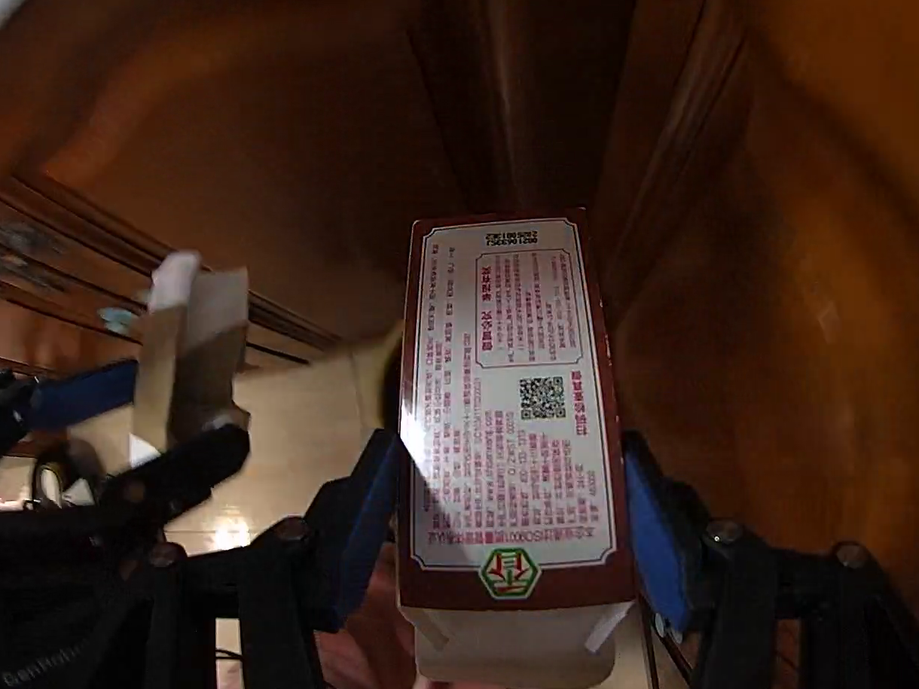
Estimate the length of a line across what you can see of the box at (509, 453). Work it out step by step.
Actual size ≈ 5.0 cm
Edges: (410, 459), (619, 447)
Size in pixels = √((619 − 410)² + (459 − 447)²) = 209 px
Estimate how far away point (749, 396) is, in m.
0.159
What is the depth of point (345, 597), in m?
0.067
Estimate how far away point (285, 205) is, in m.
0.253
